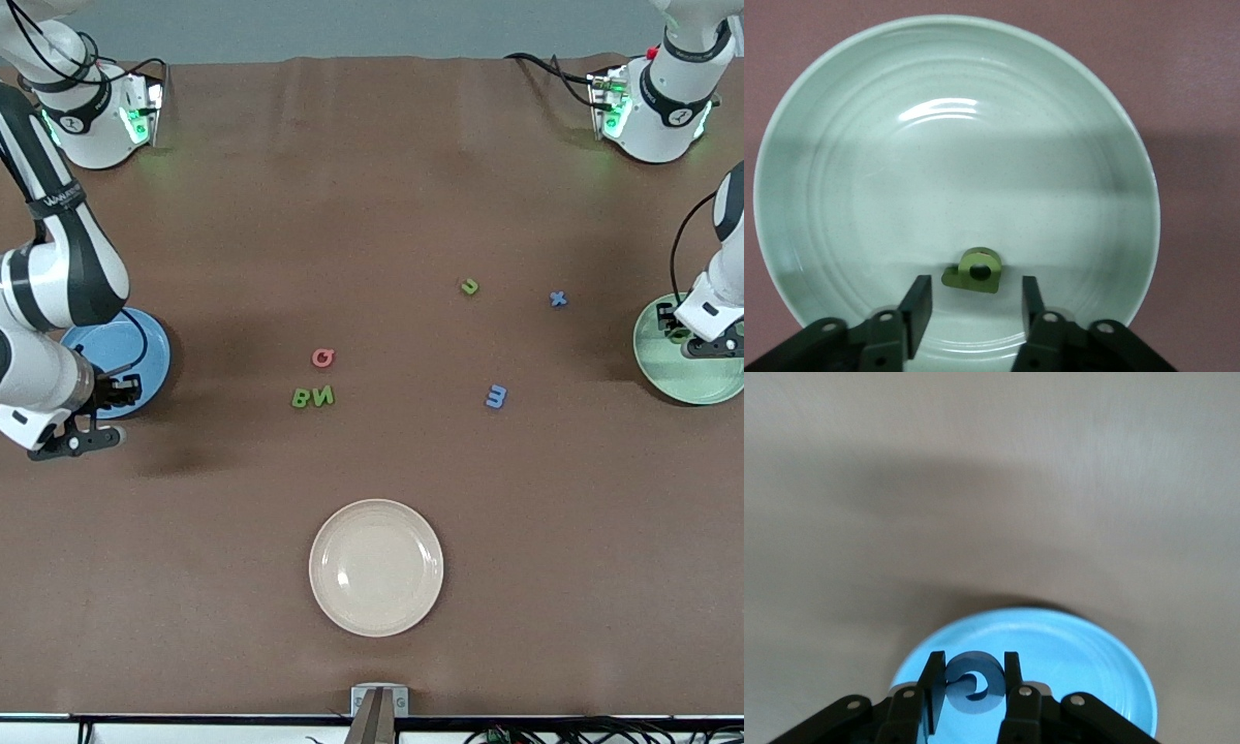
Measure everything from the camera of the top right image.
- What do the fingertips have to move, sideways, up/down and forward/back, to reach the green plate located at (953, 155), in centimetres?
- left by 1.1 centimetres, up by 8.0 centimetres, forward by 0.0 centimetres
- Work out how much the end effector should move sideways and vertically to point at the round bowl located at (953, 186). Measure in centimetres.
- left by 1.2 centimetres, up by 6.4 centimetres
